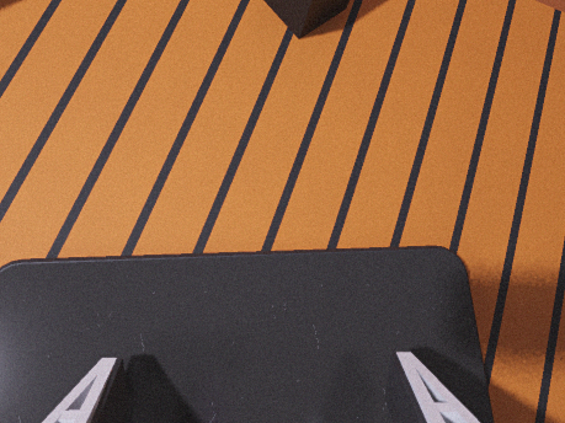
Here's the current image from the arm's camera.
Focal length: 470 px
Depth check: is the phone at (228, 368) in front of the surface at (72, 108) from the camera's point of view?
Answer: yes
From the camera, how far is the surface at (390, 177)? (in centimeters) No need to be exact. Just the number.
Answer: 18
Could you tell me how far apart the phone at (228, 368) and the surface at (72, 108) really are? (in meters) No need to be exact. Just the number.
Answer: 0.11
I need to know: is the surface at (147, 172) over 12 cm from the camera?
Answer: yes
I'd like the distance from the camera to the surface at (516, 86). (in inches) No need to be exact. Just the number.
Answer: 8
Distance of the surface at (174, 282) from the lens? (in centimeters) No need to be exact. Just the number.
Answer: 15
